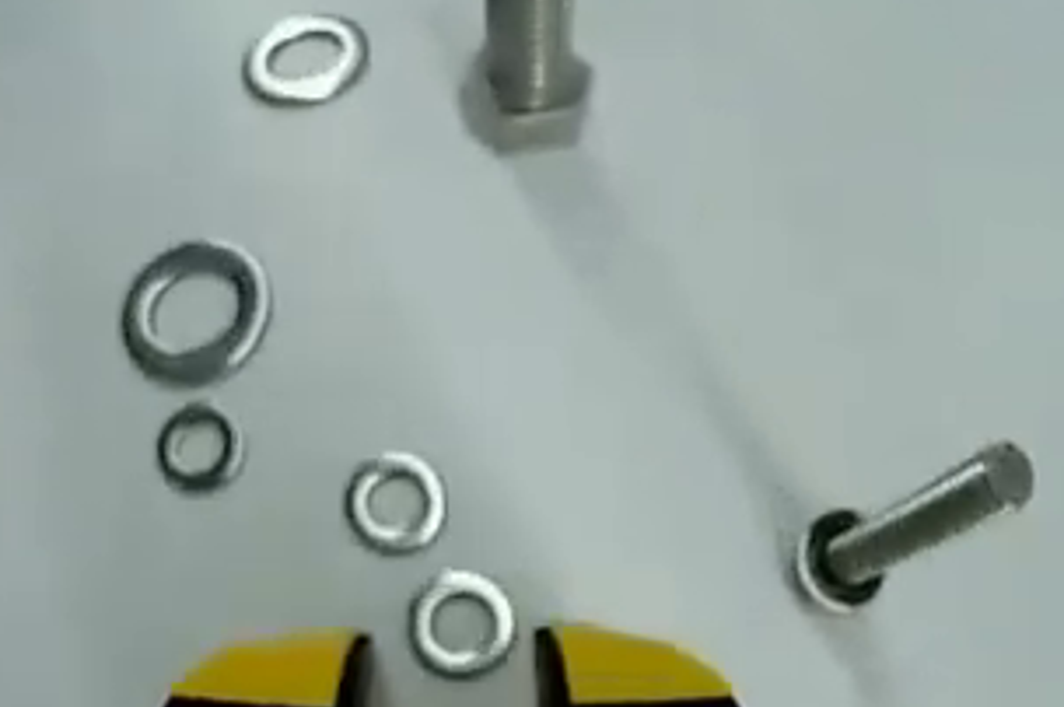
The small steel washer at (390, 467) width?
1.9cm.

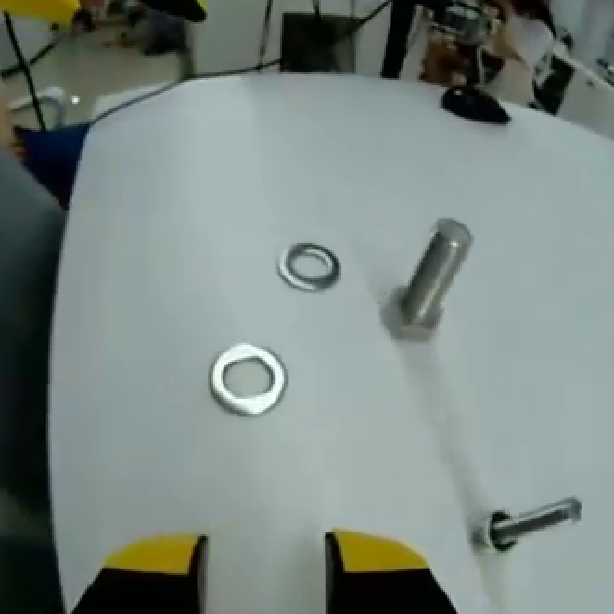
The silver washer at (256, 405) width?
3.6cm.

